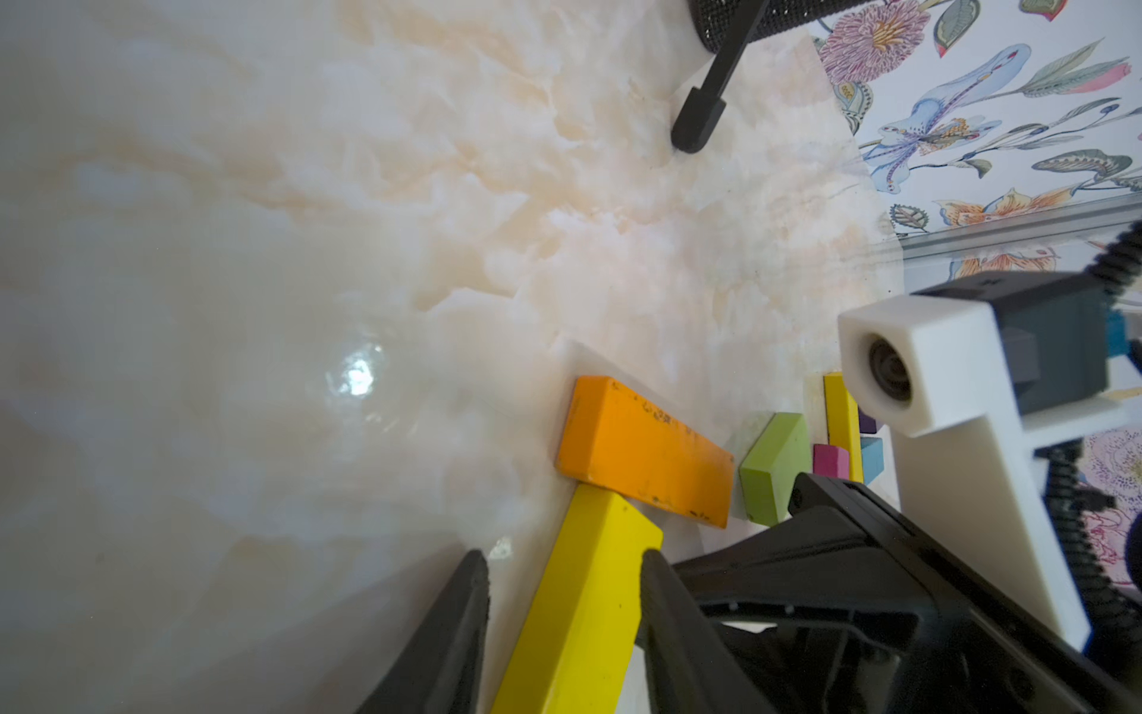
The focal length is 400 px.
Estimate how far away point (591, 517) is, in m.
0.112
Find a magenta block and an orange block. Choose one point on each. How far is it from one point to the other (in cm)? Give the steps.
Magenta block: pixel (830, 457), depth ≈ 27.7 cm
Orange block: pixel (628, 450), depth ≈ 11.9 cm
Difference across the image ≈ 17.0 cm
Depth difference = 27.7 - 11.9 = 15.8 cm
Straight-line distance = √(difference across the image² + depth difference²) = √(17.0² + 15.8²) = 23.2 cm
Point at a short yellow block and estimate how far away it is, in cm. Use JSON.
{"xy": [568, 663], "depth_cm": 9.7}
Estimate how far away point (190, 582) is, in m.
0.063
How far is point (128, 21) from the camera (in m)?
0.061
